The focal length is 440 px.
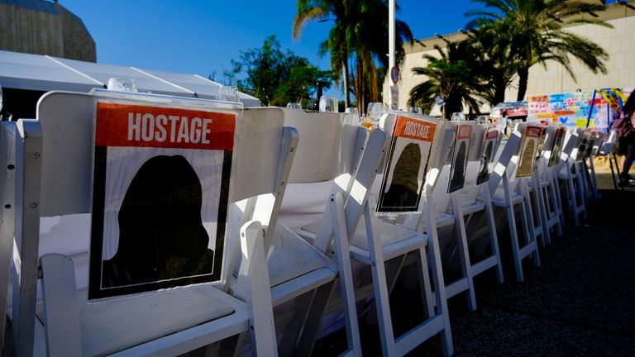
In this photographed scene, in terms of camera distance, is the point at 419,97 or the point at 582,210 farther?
the point at 419,97

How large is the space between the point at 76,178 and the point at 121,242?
0.16 m

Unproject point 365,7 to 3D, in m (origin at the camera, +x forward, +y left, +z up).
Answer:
(23.36, -2.55, 9.20)

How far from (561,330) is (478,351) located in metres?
0.54

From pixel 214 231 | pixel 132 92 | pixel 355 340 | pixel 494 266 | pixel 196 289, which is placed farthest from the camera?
pixel 494 266

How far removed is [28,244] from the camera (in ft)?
2.51

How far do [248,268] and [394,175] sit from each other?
2.89 ft

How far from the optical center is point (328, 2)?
2375 cm

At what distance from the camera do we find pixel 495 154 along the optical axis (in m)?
3.11

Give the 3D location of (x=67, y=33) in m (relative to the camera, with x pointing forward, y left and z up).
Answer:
(23.75, 13.64, 7.91)

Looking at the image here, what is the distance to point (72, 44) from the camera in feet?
79.0

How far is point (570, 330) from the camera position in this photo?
217 centimetres

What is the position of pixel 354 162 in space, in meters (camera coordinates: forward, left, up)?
(1.57, -0.13, 0.06)

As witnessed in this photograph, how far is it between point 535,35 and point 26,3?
25.4m

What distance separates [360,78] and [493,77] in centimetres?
811

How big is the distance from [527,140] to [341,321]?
6.64 feet

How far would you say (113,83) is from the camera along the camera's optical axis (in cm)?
116

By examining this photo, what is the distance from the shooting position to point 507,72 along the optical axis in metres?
24.4

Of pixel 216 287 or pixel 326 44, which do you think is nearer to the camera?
pixel 216 287

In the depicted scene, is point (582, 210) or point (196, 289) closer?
point (196, 289)

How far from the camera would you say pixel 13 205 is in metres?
0.76

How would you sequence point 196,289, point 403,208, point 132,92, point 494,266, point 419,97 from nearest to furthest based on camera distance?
point 132,92
point 196,289
point 403,208
point 494,266
point 419,97

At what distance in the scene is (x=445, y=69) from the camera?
2856cm
